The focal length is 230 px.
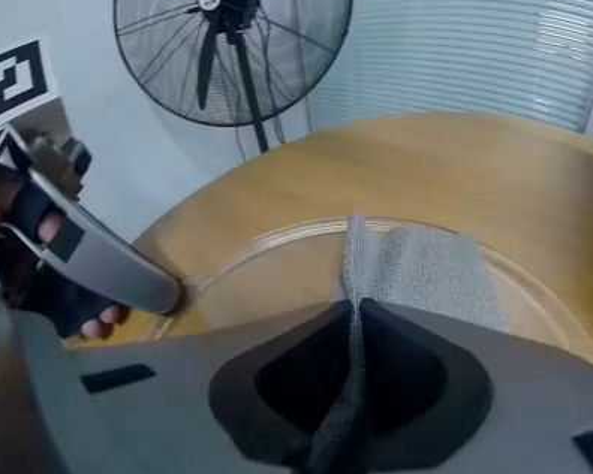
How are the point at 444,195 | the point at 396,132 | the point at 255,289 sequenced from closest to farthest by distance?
the point at 255,289 → the point at 444,195 → the point at 396,132

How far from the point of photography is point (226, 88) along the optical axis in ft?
2.129

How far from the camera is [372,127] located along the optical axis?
0.313 m

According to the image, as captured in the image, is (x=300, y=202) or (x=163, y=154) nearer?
(x=300, y=202)

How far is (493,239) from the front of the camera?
0.129 m

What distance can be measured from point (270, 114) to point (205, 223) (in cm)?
59.7

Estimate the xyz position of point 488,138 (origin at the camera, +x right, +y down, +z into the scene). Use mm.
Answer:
(276, -137, 231)

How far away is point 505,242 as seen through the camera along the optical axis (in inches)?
4.87

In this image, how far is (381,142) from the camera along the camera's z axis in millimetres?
269

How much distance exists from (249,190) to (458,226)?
20.5cm

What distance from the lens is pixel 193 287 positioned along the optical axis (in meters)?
0.159

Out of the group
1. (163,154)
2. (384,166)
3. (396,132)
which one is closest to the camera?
(384,166)

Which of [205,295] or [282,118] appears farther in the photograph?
[282,118]

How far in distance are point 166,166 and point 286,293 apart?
0.979 metres

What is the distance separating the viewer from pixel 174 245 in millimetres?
202

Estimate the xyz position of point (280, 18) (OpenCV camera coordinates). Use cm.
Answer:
(-8.4, -61.2, 47.9)

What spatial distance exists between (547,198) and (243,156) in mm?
1007

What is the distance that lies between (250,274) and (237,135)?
35.12 inches

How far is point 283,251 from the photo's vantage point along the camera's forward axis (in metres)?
0.165

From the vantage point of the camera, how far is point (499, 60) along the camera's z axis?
296 mm

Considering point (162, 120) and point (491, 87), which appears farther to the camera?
point (162, 120)

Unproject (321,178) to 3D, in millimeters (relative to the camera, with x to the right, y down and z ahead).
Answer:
(25, -61, 232)

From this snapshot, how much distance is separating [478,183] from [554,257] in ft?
0.344
